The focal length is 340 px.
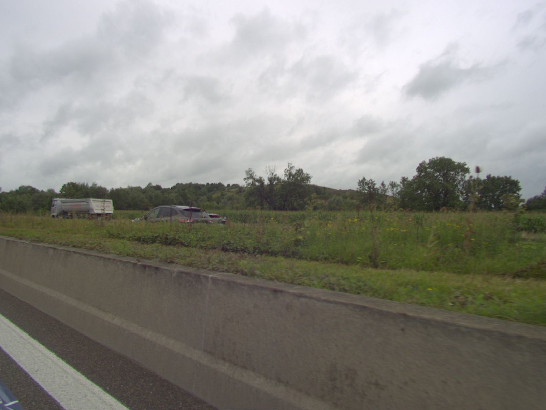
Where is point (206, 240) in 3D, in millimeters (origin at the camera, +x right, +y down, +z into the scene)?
(-1126, 592, 5708)

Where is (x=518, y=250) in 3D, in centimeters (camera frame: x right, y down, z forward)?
(227, 42, 329)

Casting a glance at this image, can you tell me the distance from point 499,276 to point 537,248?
88 centimetres

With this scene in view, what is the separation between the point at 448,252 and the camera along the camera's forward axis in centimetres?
357

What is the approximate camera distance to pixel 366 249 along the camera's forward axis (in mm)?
3914

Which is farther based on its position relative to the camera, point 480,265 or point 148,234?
point 148,234

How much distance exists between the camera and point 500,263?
306 centimetres

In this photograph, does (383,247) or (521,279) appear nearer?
(521,279)

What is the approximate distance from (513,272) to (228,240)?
3.43 m

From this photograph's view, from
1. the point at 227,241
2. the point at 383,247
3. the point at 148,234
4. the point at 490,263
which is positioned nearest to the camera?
the point at 490,263

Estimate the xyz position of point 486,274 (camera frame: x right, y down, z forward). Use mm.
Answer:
(1828, 579, 3037)

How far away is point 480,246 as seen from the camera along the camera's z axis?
341cm

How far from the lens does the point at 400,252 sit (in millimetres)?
3812

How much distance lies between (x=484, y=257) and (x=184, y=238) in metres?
4.18

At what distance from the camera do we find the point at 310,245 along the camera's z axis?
4723 mm

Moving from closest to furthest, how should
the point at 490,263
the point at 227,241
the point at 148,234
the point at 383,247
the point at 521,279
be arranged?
the point at 521,279 → the point at 490,263 → the point at 383,247 → the point at 227,241 → the point at 148,234

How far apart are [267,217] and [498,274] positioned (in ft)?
10.9

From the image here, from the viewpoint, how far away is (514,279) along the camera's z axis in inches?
105

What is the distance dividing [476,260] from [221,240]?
3618 mm

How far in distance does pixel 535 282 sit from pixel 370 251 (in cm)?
156

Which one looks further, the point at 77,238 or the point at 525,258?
the point at 77,238

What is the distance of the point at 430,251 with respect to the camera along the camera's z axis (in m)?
3.57

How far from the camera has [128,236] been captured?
22.2 ft
